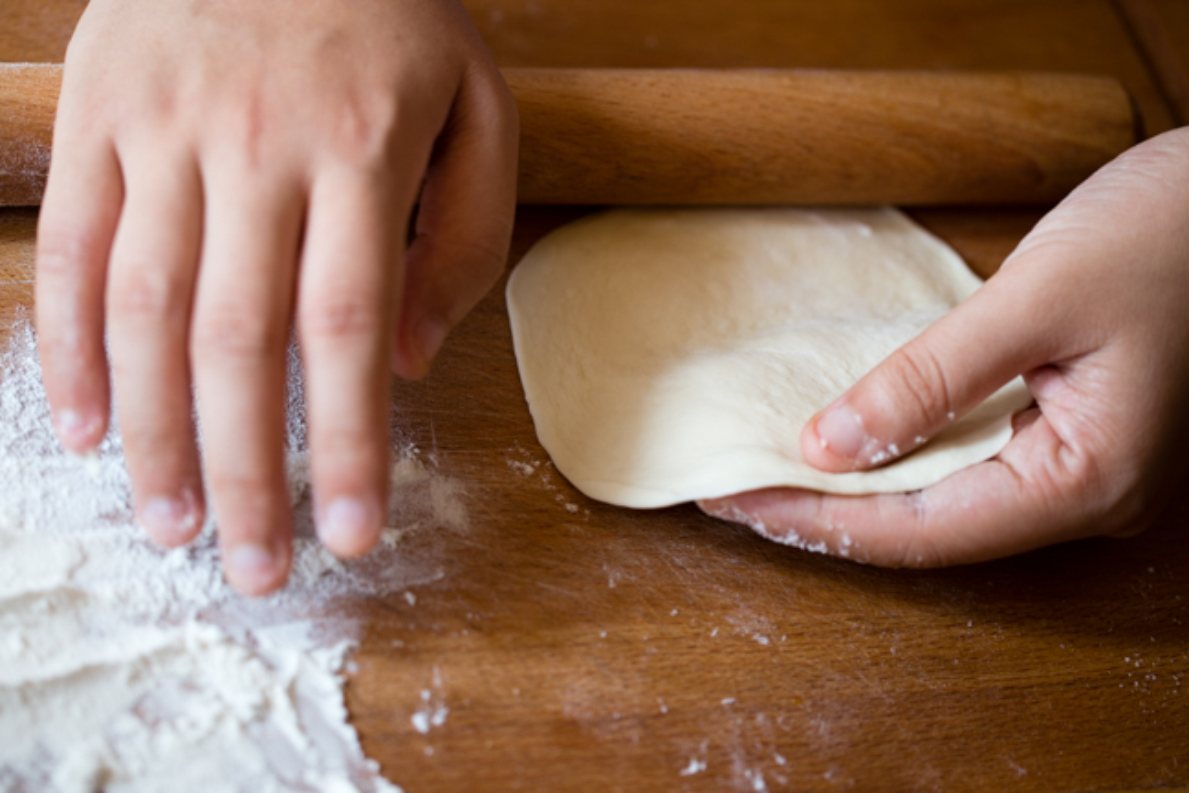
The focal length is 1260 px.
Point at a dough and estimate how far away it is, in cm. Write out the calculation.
Location: (728, 345)
Edge pixels: (519, 356), (1021, 381)
Apparent size = sqrt((1021 - 519)^2 + (381 - 356)^2) = 503 px
Actual size: about 10.3 cm
Distance from the camera = focal length * actual size / apparent size = 1260 * 10.3 / 503 = 25.8 cm
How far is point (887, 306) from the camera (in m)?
0.281
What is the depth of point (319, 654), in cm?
21.4
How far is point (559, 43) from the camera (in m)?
0.322
